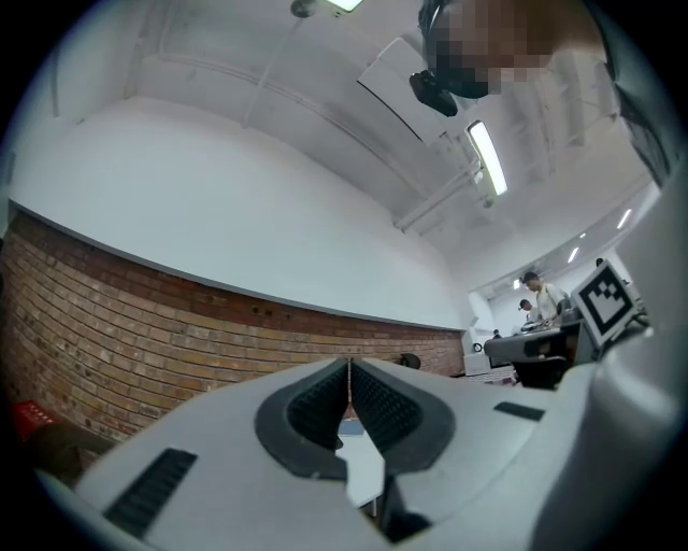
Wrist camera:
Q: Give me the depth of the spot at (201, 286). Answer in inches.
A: approximately 26.5 inches
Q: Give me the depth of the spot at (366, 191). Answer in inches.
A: approximately 79.1 inches
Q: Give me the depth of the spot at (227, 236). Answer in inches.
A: approximately 28.9 inches
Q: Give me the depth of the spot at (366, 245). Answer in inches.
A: approximately 57.6 inches
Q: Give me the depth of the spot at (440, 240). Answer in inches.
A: approximately 113.0 inches
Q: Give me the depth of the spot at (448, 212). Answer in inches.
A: approximately 91.9 inches
